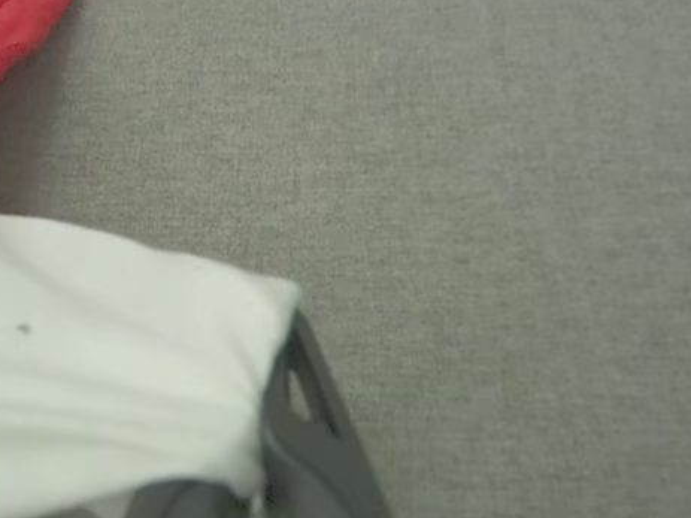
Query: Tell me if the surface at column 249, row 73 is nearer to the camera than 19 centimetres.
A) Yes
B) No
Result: B) No
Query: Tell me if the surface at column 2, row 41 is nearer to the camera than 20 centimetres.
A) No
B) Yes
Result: A) No
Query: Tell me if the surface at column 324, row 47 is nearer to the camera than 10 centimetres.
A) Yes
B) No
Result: B) No
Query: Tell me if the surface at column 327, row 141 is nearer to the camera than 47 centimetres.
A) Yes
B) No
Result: A) Yes
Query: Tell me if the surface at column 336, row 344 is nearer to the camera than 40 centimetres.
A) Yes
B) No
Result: A) Yes
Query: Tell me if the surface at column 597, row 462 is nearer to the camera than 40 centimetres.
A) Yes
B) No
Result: A) Yes
